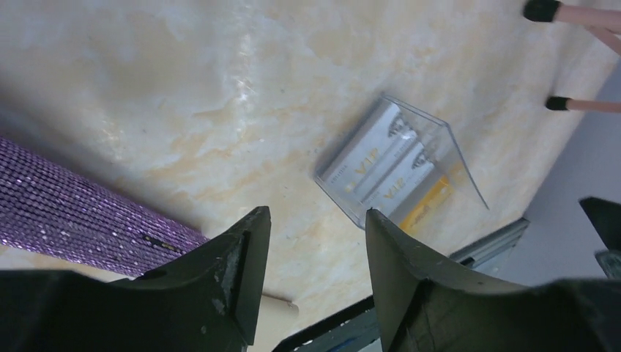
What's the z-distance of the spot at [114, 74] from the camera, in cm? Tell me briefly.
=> The spot at [114, 74] lies at roughly 15.3 cm from the camera.
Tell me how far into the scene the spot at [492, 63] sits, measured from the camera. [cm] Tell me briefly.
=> The depth of the spot at [492, 63] is 31.9 cm.
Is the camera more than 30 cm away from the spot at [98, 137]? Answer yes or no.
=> No.
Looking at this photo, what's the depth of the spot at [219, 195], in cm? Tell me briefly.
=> Seen from the camera, the spot at [219, 195] lies at a depth of 22.4 cm.
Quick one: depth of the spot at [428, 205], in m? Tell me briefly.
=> From the viewpoint of this photo, the spot at [428, 205] is 0.374 m away.
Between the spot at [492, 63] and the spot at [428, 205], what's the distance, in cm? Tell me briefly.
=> The distance separating the spot at [492, 63] and the spot at [428, 205] is roughly 16.6 cm.
